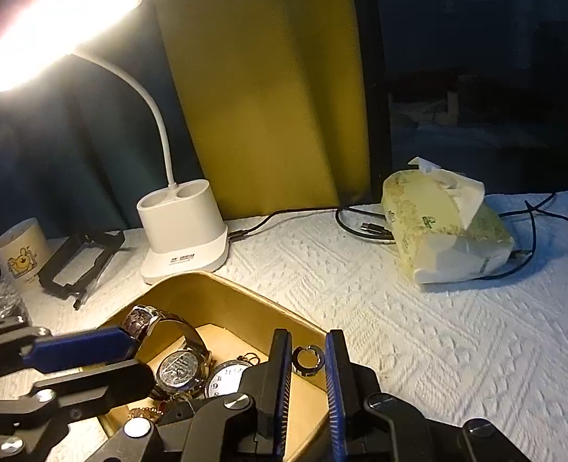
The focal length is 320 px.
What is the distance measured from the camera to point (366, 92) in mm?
315

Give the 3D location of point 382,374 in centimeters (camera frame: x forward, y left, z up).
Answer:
(18.3, -6.2, -9.0)

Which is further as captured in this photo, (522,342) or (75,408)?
(522,342)

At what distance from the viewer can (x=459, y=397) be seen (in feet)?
0.497

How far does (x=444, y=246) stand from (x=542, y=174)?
0.281 m

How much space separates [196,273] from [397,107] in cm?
28.6

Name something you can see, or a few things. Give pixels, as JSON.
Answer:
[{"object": "small silver ring", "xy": [308, 360]}]

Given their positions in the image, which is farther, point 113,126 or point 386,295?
point 113,126

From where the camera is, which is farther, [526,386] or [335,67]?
[335,67]

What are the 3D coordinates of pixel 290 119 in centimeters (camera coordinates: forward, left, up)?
(33.0, -0.6, 11.9)

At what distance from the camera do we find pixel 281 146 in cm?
35.3

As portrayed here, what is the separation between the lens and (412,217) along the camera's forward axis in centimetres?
24.0

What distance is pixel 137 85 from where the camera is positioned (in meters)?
0.261

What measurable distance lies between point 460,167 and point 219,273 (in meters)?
0.316

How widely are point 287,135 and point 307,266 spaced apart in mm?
145

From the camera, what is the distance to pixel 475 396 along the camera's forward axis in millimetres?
148

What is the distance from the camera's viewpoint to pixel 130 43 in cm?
32.2

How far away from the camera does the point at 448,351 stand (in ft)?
0.599
